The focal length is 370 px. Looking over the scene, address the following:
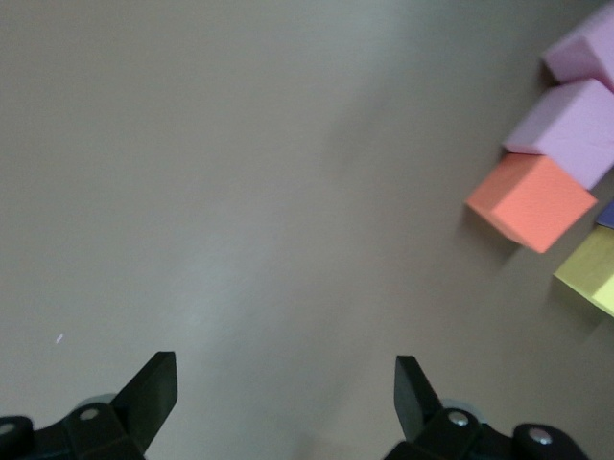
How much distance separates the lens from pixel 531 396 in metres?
0.410

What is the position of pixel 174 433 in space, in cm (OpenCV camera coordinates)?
(-16.7, 24.5, 45.2)

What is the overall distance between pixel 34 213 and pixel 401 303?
40.4 centimetres

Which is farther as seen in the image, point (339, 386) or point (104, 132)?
point (339, 386)

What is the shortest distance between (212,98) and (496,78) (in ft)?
0.869

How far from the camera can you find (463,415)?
4.13 inches

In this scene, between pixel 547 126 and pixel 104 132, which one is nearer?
pixel 547 126

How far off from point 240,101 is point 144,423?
0.301 m

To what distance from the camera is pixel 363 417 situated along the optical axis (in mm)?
430

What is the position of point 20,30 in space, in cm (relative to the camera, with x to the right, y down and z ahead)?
(-27.4, -19.4, 35.1)

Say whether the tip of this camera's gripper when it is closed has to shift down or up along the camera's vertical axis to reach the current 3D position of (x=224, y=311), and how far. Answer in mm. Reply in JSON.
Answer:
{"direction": "down", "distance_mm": 23}

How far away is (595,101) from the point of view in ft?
0.937

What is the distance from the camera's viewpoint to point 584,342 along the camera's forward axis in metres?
0.392

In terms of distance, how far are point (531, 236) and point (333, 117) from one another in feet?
0.665

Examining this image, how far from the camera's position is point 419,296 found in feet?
1.281

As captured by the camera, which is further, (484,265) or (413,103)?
(484,265)

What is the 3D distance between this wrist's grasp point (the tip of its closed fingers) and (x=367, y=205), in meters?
0.236

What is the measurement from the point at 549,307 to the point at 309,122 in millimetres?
312

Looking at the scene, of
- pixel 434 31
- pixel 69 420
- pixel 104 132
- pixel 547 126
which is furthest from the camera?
pixel 104 132

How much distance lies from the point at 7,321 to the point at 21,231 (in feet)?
0.377

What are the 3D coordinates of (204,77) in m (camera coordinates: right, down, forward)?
(-0.100, -0.149, 0.351)

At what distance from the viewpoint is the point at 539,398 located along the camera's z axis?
410 millimetres

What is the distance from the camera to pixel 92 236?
397 millimetres

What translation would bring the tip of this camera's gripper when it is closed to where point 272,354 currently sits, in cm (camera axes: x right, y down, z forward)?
(-3.1, 7.3, 25.3)

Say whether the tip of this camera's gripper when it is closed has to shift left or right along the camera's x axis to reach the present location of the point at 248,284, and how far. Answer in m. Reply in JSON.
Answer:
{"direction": "left", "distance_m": 0.055}

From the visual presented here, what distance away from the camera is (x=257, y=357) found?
420 millimetres

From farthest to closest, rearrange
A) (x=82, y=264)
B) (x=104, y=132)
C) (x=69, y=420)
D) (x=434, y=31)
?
(x=82, y=264) → (x=104, y=132) → (x=434, y=31) → (x=69, y=420)
